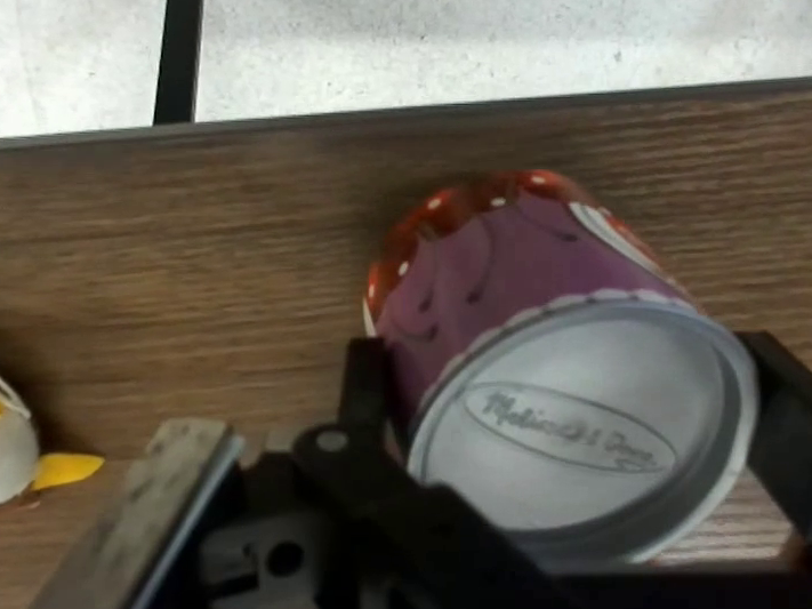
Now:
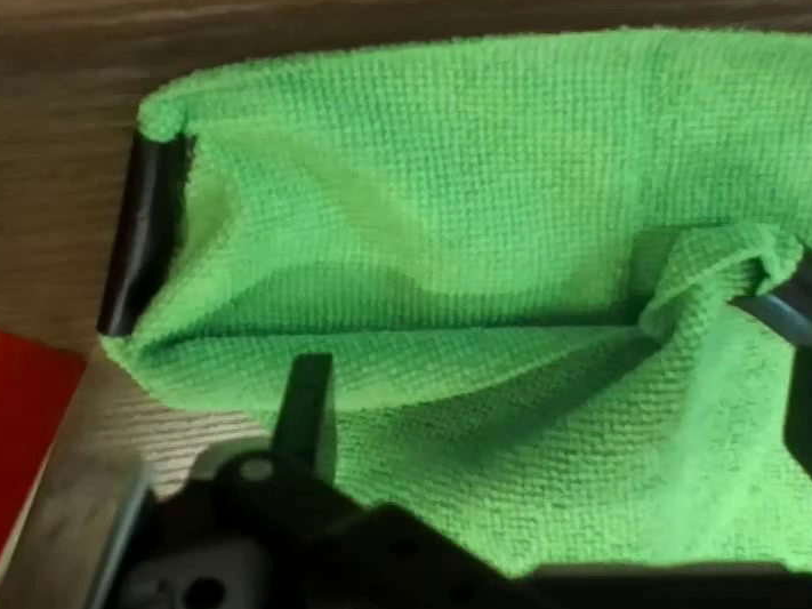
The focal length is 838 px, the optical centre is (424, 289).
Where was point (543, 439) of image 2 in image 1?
out of view
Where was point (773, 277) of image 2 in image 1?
out of view
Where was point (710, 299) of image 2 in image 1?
out of view
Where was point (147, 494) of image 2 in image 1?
on the gripper
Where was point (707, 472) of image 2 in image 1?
out of view
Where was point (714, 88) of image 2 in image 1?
out of view
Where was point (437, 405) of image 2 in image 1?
out of view
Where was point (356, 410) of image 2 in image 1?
out of view
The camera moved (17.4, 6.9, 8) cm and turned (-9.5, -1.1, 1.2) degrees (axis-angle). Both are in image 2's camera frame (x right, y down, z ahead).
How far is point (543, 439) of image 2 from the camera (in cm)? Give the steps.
In image 1: out of view, so can't triangulate
Estimated depth ~ 17.7 cm
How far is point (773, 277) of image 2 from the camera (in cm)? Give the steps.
In image 1: out of view, so can't triangulate
Estimated depth ~ 17.5 cm
